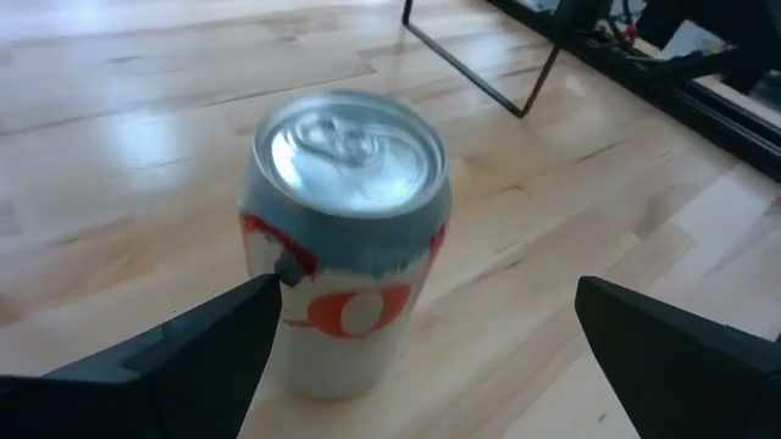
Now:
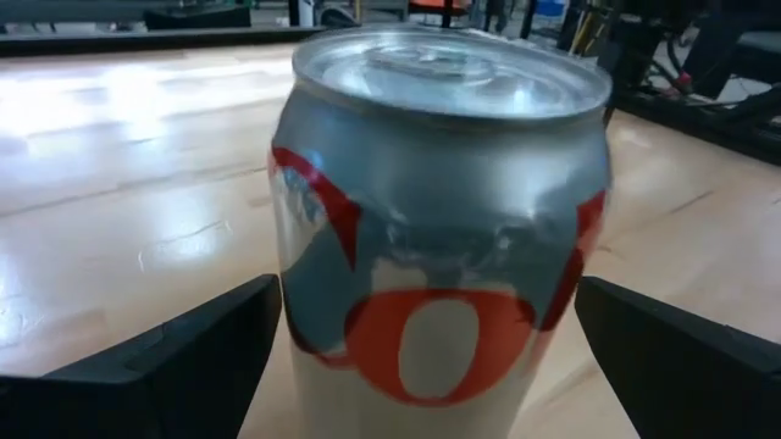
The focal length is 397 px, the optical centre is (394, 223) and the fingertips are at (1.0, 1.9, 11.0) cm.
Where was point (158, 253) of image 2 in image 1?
[143, 176]
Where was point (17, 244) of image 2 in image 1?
[15, 166]
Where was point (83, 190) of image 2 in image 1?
[75, 111]
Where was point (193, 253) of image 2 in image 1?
[176, 176]
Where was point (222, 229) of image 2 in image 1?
[204, 157]
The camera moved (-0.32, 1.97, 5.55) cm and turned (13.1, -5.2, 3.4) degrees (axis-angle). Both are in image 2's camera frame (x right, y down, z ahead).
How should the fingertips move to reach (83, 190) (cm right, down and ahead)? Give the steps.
In image 1: (75, 111)
Lens distortion: small
With the camera's turn undone = (75, 111) rotated by (-13.1, 5.2, -3.4) degrees = (136, 225)
Disparity in x = 136 − 83 = 53 px
Pixels from centre = 136 − 394 = -258 px
Depth = (focal length × move right − pixels from centre × move ahead) / disparity = (397 × (-0.32) − (-258) × 5.55) / 53 = (-127.04 − (-1431.9)) / 53 = 1304.86 / 53 = 24.6 cm
Right of the camera ≈ -19.6 cm
Down from the camera ≈ -2.1 cm
Offset = (right, down, depth) − fingertips = (-19.6, -2.1, 24.6) − (1.0, 1.9, 11.0) = (-20.6, -4.0, 13.6) cm
Is that point where the fingertips would close? no
